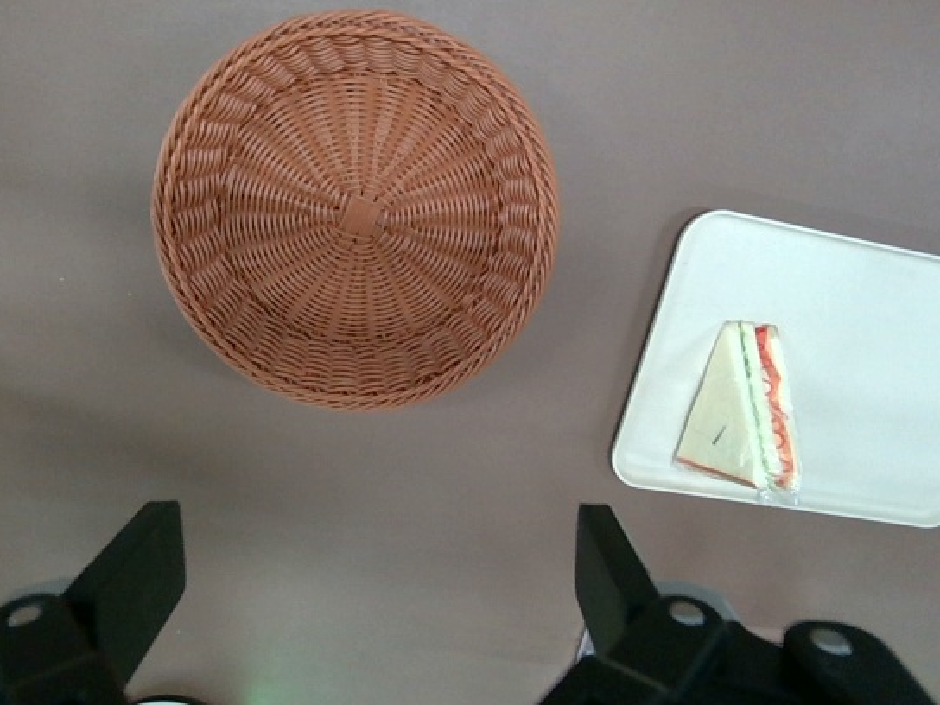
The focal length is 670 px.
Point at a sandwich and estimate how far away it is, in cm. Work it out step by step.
Position in the image: (740, 413)
Opposite edges: (731, 480), (780, 350)
Size in the image = sqrt((780 - 731)^2 + (480 - 350)^2) = 139 px
Physical size ≈ 12.2 cm
Distance from the camera = focal length * physical size / size in the image = 670 * 12.2 / 139 = 58.8 cm
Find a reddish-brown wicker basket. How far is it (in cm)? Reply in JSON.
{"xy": [358, 208], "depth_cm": 51.9}
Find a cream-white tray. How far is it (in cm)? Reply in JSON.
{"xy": [889, 317], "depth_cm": 60.8}
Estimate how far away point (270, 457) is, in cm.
59.6
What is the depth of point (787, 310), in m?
0.596
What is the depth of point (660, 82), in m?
0.530
